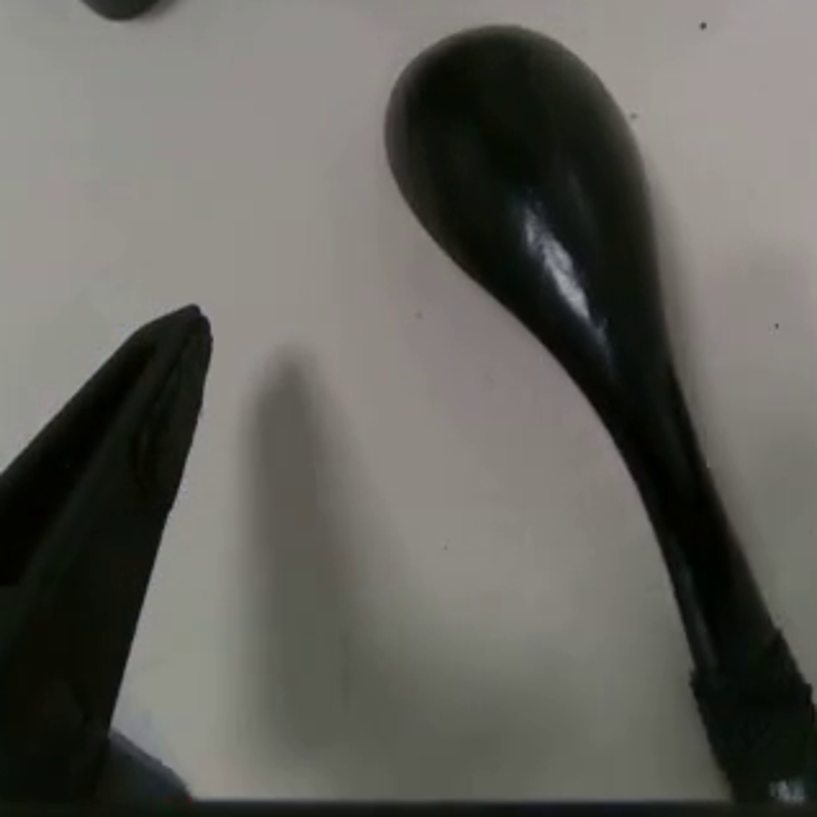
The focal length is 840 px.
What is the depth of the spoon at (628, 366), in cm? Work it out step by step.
Real size ~ 12.3 cm
Edge pixels: (447, 37), (816, 708)
Apparent size = sqrt((816 - 447)**2 + (708 - 37)**2) = 766 px
Distance = focal length * real size / apparent size = 840 * 12.3 / 766 = 13.5 cm
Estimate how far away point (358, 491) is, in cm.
14.5
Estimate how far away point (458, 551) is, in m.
0.142
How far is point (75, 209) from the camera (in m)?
0.157
